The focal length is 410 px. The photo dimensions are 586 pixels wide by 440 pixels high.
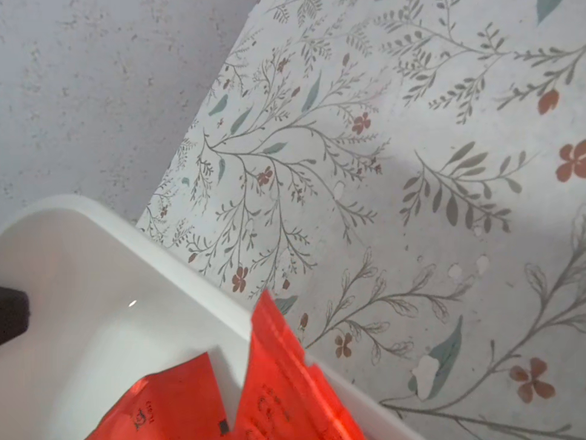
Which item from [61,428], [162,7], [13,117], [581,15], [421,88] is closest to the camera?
[581,15]

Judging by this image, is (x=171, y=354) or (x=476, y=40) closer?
(x=171, y=354)

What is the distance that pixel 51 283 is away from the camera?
0.187 metres

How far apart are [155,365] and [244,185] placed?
17.3 cm

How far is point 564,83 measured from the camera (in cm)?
16.7

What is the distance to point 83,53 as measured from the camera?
0.499 metres

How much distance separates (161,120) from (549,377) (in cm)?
52.5

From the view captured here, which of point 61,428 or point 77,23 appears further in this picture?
point 77,23

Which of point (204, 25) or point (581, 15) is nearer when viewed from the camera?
point (581, 15)

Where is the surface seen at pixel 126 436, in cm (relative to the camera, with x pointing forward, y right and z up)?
(16.4, -6.7, -8.2)

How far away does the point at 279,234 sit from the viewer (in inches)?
10.81

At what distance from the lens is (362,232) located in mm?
218

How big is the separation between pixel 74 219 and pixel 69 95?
1.326ft

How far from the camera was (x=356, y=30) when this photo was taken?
30.2cm

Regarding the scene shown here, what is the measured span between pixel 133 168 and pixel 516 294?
0.507 m

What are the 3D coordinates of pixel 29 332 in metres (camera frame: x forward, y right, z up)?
(0.192, -0.119, -0.049)

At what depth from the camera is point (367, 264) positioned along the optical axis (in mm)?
207

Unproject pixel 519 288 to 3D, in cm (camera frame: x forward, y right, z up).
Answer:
(14.7, 8.7, -2.4)

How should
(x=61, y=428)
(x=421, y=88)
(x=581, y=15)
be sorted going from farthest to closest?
(x=421, y=88) → (x=61, y=428) → (x=581, y=15)

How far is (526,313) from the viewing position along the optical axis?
14.1 centimetres

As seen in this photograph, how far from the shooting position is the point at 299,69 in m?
0.342

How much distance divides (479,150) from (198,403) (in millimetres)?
159

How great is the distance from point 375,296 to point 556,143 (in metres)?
0.099
